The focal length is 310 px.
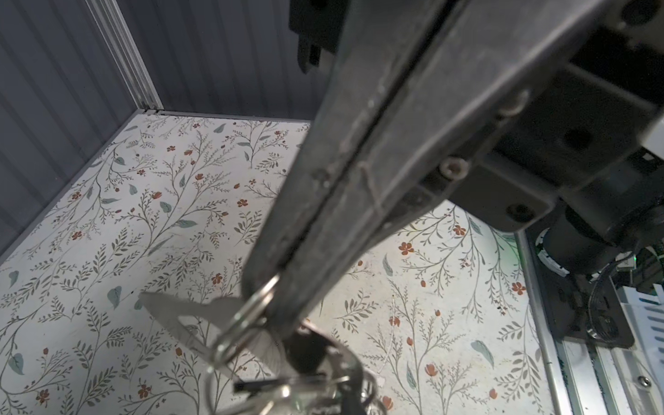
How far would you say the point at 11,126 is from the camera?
0.442 metres

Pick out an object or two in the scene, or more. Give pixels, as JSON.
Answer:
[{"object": "flat grey metal keyring", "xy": [173, 316]}]

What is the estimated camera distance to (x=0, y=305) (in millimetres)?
358

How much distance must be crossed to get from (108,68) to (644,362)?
91.3 cm

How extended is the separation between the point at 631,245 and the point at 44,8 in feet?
2.712

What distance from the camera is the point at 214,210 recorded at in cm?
46.5

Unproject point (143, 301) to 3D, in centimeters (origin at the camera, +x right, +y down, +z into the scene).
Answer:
(-23.5, 10.9, 35.6)

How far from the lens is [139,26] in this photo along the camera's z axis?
60.9 cm

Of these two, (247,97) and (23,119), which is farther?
(247,97)

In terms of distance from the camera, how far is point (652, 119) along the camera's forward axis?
0.083 m

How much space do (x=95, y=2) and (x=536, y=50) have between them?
0.771 m

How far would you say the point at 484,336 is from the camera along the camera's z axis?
0.342m

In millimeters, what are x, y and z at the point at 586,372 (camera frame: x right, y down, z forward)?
(248, 153, 321)

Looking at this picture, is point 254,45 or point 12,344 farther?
point 254,45

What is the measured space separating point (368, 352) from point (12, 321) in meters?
0.446

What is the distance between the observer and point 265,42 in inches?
23.39

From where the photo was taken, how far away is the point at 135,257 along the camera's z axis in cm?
40.8
